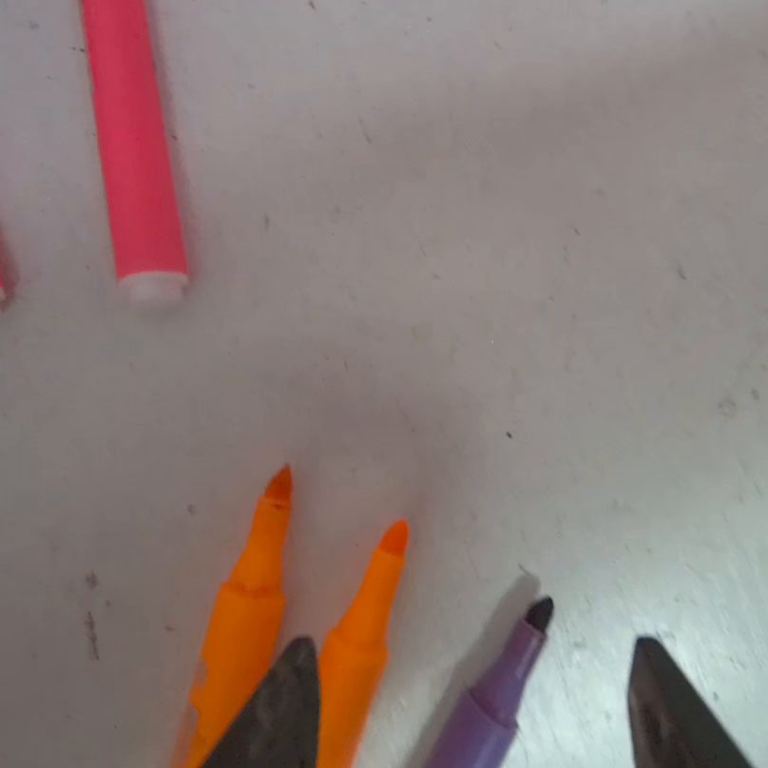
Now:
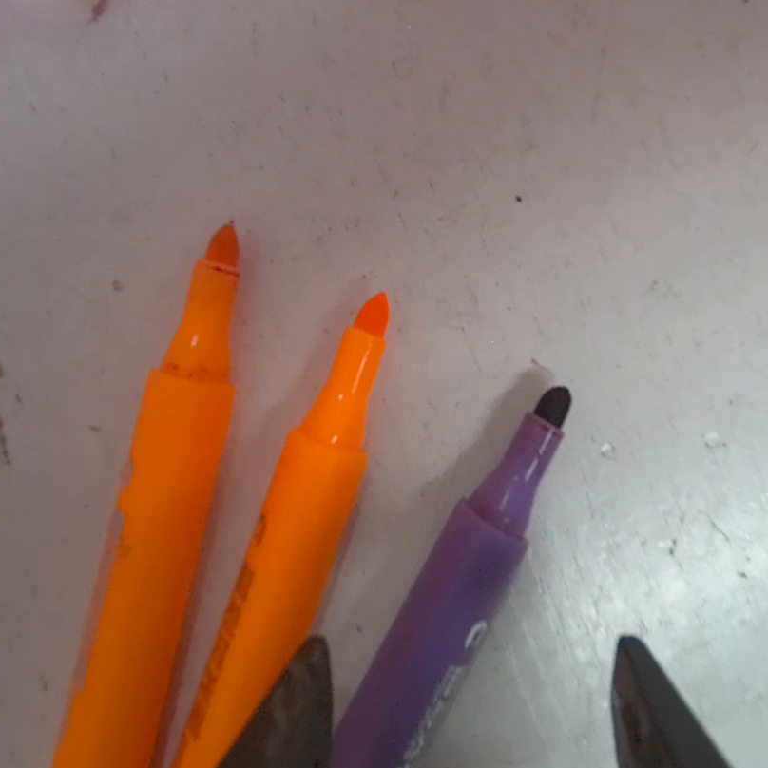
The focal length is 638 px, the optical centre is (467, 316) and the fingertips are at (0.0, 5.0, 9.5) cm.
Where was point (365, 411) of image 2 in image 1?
[388, 618]
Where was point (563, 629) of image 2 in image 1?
out of view
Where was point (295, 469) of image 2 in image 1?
[331, 667]
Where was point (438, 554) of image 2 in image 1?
[446, 737]
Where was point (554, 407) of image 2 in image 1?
[540, 615]
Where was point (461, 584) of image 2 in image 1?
[465, 764]
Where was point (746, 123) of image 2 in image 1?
[684, 372]
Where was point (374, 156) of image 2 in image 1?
[396, 401]
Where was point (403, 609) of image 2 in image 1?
out of view
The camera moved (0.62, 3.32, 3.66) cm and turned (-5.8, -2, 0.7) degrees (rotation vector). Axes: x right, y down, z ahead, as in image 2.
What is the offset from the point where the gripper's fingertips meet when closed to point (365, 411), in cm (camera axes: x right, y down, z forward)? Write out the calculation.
Same point in image 1: (388, 618)
Lens distortion: small, but non-square pixels can throw off triangulation
Depth ≈ 11.4 cm
Right of the camera = (x - centre x) · depth / focal length = (365 - 467) · 11.4 / 638 = -1.8 cm
Down from the camera = (y - centre y) · depth / focal length = (411 - 316) · 11.4 / 638 = 1.7 cm
Offset = (right, down, depth) - fingertips = (-1.8, 1.7, 11.4) - (0.0, 5.0, 9.5) = (-1.8, -3.3, 1.9) cm
Between the fingers? no
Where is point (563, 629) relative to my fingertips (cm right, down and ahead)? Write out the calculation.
Same point in image 1: out of view, so can't triangulate
Depth ≈ 12.0 cm
Right of the camera ≈ 1.8 cm
Down from the camera ≈ 5.5 cm
Offset = (right, down, depth) - fingertips = (1.8, 5.5, 12.0) - (0.0, 5.0, 9.5) = (1.8, 0.5, 2.5) cm
Between the fingers? no
